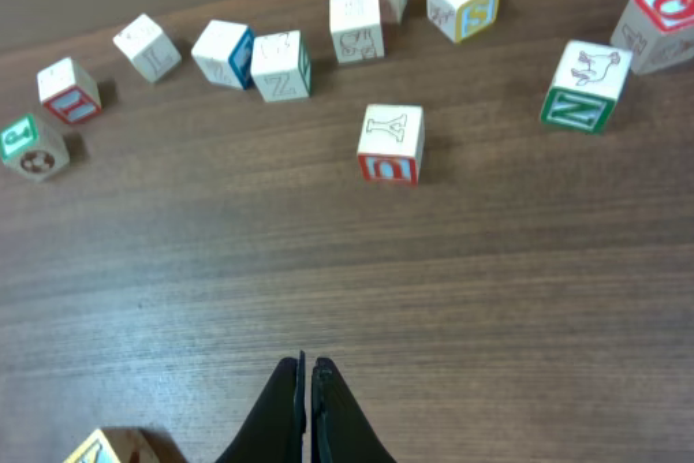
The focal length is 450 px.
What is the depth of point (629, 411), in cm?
18.1
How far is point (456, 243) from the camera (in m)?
0.23
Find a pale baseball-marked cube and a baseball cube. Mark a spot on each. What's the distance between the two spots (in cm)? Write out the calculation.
Pale baseball-marked cube: at (391, 133), depth ≈ 22.7 cm
Baseball cube: at (592, 73), depth ≈ 21.2 cm
Gap across the image ≈ 9.8 cm
Depth gap = 22.7 − 21.2 = 1.5 cm
Distance = √(gap across the image² + depth gap²) = √(9.8² + 1.5²) = 9.9 cm
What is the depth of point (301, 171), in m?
0.27
